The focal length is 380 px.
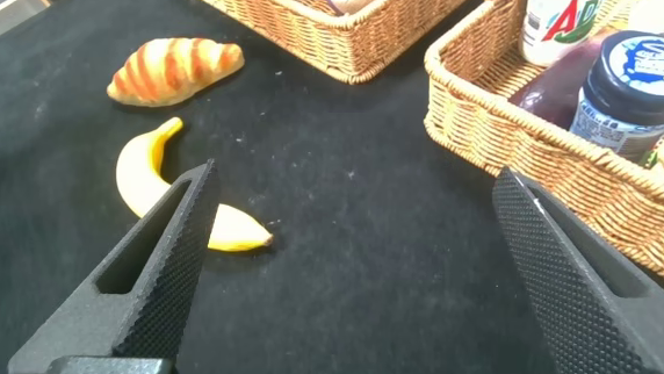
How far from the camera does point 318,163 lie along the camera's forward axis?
0.325 m

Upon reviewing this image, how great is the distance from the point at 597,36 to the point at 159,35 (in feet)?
1.582

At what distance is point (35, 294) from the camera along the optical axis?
0.306 m

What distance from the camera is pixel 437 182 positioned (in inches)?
11.45

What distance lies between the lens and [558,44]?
0.983 feet

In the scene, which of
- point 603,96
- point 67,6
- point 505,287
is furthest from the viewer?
point 67,6

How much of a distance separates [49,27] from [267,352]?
0.621 meters

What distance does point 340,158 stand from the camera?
323 mm

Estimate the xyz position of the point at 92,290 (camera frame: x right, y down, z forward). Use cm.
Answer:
(-4.9, 2.1, 7.5)

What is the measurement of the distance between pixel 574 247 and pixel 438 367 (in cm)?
16.1

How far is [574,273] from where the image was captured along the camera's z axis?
86 millimetres

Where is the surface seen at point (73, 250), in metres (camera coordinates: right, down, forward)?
(-0.228, 0.056, 0.326)

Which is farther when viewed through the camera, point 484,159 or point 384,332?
point 484,159

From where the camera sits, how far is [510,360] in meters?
0.215

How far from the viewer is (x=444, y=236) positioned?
10.48 inches

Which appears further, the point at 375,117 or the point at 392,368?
the point at 375,117

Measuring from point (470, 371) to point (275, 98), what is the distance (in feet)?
0.957

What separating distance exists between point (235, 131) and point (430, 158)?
187 millimetres

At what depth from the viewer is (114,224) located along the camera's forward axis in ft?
1.100

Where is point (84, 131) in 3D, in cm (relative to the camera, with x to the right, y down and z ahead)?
(-27.4, -6.1, 41.2)

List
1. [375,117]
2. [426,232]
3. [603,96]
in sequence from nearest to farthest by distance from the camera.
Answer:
1. [603,96]
2. [426,232]
3. [375,117]

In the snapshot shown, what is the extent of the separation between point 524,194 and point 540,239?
0.60 inches
